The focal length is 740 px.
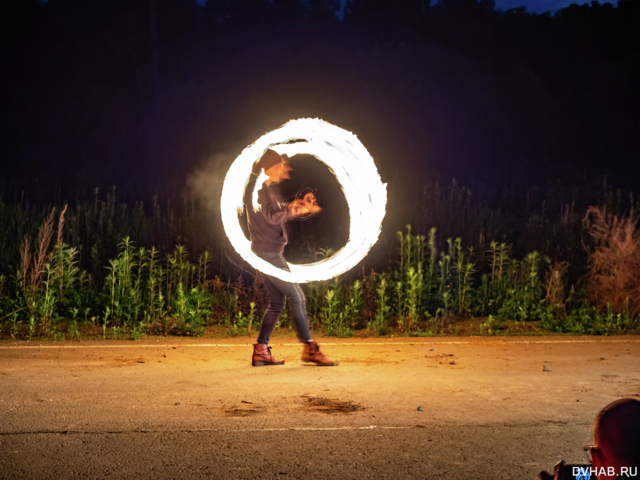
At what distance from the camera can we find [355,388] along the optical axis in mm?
6902

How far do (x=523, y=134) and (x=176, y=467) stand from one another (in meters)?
36.4

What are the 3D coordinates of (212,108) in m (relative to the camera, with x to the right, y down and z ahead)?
(-5.29, -6.50, 36.62)

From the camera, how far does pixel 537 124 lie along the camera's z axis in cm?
3925

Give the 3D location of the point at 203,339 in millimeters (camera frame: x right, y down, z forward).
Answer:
(-1571, 1336, 9984)

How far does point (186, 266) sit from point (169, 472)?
327 inches

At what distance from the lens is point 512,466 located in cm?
479

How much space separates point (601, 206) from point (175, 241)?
14632mm

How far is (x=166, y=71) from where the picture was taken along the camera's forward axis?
127 ft

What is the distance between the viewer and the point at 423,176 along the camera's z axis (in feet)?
107

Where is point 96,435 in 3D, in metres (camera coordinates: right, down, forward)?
(-1.61, 1.41, 5.33)

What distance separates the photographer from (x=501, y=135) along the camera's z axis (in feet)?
125

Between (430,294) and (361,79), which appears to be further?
(361,79)

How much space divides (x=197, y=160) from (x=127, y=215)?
1486cm

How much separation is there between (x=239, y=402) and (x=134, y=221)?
10586 mm

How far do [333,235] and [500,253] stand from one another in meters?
3.81

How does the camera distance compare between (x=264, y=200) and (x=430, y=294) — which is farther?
(x=430, y=294)

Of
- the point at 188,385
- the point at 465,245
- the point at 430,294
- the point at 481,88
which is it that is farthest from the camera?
the point at 481,88

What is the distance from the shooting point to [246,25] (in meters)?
41.7

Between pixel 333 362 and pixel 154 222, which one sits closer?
pixel 333 362

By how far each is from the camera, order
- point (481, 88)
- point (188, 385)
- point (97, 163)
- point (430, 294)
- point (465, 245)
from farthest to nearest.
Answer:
point (481, 88), point (97, 163), point (465, 245), point (430, 294), point (188, 385)

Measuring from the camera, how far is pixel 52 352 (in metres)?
8.70

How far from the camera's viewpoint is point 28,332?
10.2 meters
